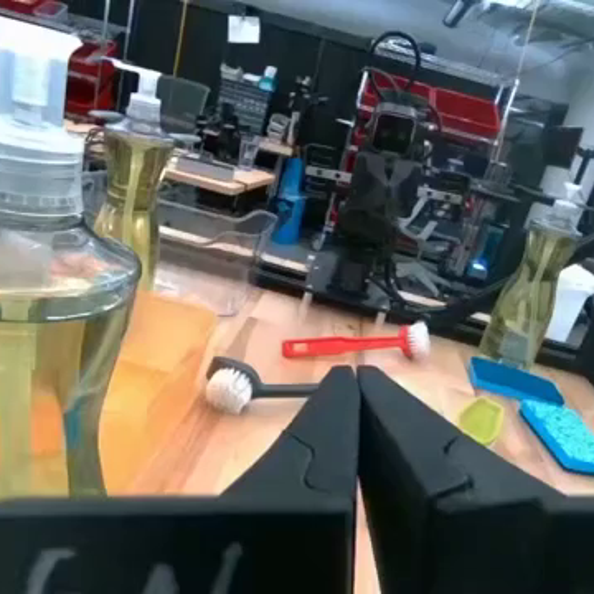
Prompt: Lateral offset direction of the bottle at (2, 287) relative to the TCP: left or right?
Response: left

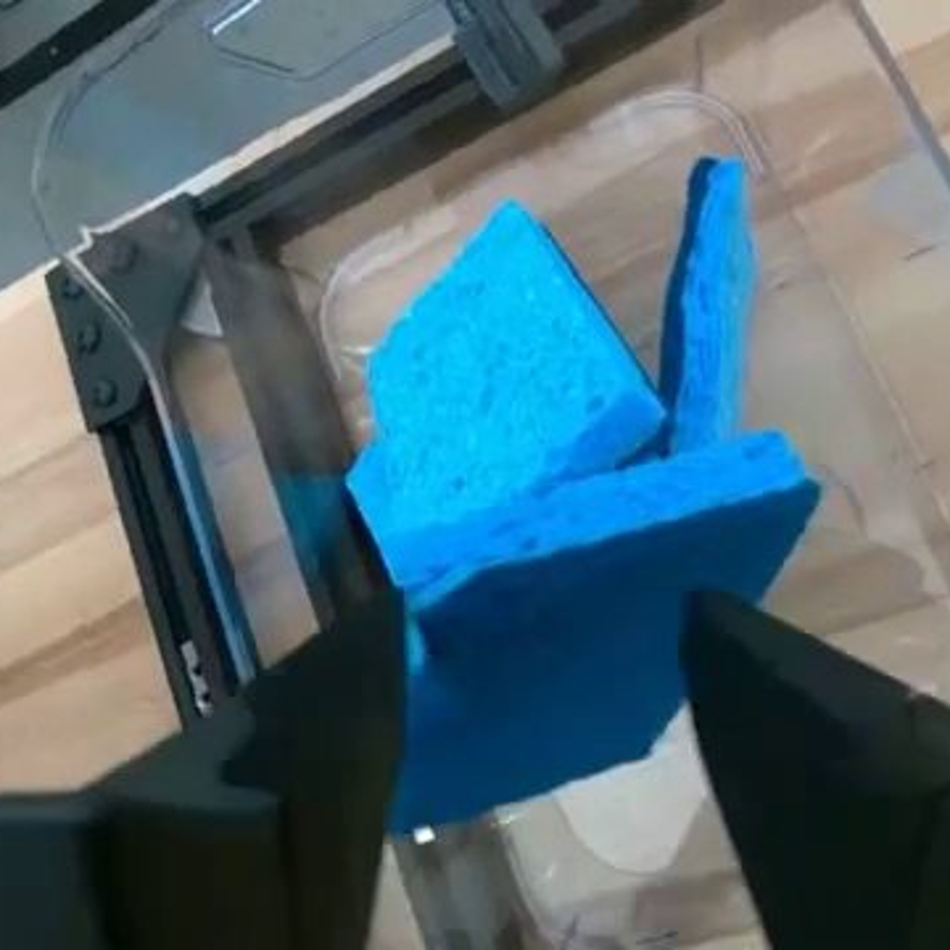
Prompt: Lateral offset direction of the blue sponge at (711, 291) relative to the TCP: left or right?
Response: right

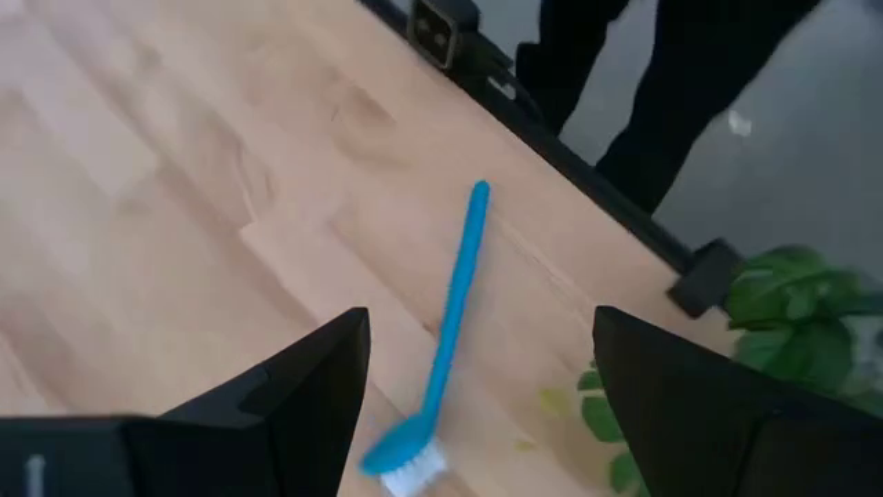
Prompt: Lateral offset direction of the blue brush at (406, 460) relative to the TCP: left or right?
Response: left

